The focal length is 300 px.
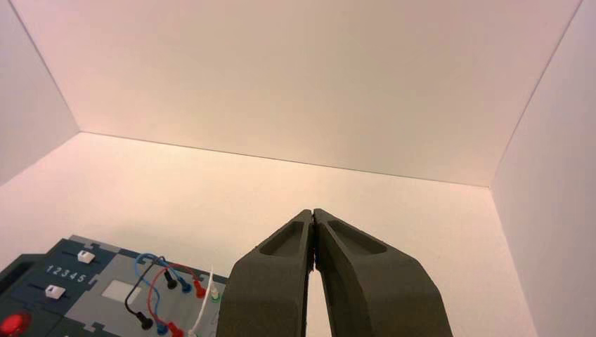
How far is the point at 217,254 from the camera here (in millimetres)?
557

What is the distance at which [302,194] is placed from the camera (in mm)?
671

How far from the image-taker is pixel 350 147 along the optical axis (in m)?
0.695

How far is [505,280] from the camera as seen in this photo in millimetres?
502

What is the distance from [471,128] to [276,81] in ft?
1.353

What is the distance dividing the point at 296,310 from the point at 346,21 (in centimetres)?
56.0

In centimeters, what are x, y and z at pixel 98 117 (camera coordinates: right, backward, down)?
(-55.9, -83.4, -13.8)

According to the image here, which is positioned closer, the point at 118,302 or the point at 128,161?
the point at 118,302

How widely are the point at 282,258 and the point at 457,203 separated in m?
0.657

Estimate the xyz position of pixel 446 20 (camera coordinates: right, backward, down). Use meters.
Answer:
(0.253, -0.500, -0.248)

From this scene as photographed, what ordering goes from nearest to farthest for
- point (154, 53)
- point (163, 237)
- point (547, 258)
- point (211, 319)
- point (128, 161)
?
1. point (211, 319)
2. point (547, 258)
3. point (163, 237)
4. point (154, 53)
5. point (128, 161)

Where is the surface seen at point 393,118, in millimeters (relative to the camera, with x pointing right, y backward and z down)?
(203, -627, -102)

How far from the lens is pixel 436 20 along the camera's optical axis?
0.503 meters

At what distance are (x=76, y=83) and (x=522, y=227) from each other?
1.064 metres

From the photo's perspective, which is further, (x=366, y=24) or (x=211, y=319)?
(x=366, y=24)

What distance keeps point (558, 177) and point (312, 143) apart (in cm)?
45.3

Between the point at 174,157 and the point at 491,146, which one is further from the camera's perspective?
the point at 174,157

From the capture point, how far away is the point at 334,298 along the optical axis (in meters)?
0.107

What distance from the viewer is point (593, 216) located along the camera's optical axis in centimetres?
38.4

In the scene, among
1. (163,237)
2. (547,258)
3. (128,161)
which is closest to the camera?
(547,258)

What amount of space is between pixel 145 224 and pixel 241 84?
0.360 meters

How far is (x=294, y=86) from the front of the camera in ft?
2.091

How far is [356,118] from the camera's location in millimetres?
646
